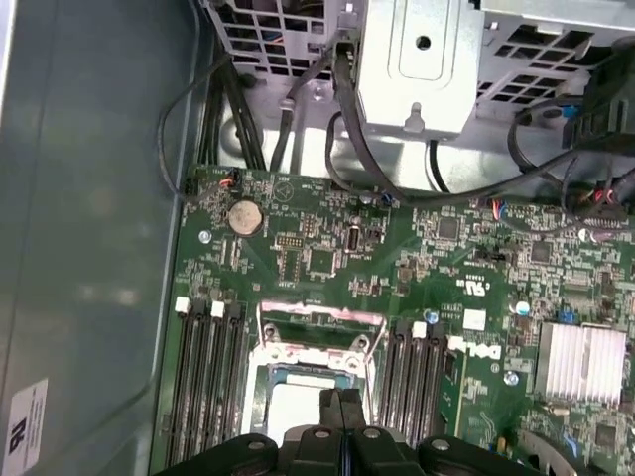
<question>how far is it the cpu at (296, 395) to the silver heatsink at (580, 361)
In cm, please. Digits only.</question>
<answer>16.8</answer>
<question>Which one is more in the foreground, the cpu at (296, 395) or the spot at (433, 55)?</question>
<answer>spot at (433, 55)</answer>
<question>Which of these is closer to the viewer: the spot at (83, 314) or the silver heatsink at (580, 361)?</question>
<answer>spot at (83, 314)</answer>
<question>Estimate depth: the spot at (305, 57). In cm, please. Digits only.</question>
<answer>22.2</answer>
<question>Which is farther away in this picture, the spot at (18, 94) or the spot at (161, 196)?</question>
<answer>spot at (161, 196)</answer>
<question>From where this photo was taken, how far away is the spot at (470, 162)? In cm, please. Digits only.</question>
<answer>25.4</answer>
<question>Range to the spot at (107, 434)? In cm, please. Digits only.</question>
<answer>18.7</answer>
